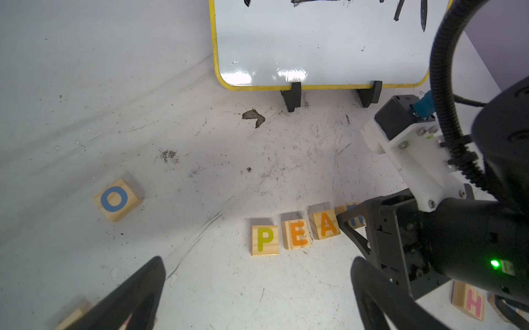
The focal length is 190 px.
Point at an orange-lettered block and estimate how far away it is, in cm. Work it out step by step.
Pixel: (296, 235)
Endpoints: (283, 236), (309, 232)
Apparent size = √((309 - 283)² + (236 - 232)²) = 26 px
True size ≈ 3.1 cm
Depth = focal length × true size / apparent size = 190 × 3.1 / 26 = 22.7 cm
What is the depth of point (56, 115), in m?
0.213
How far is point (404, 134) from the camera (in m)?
0.154
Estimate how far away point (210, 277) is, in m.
0.198
